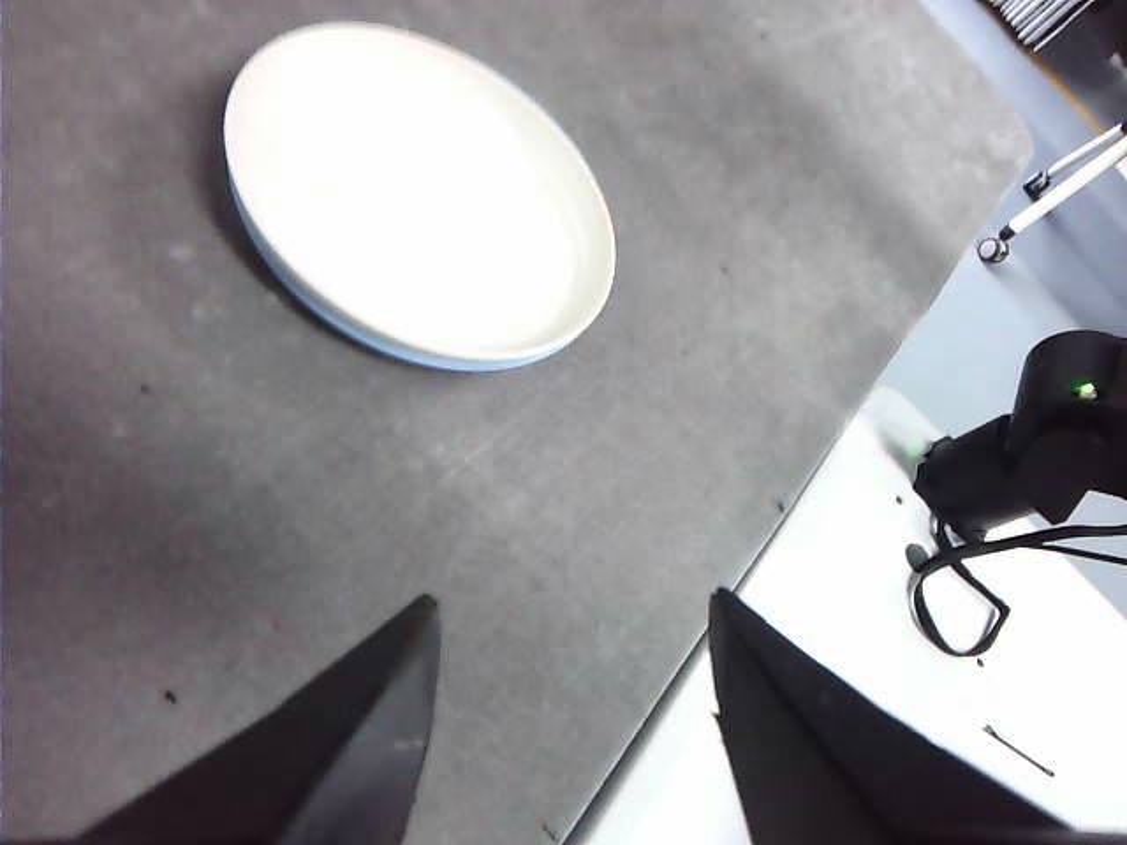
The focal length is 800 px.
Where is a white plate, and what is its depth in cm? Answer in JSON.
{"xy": [419, 192], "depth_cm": 43.1}
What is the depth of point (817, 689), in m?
0.089
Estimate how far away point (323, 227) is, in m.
0.390
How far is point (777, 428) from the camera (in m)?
0.489
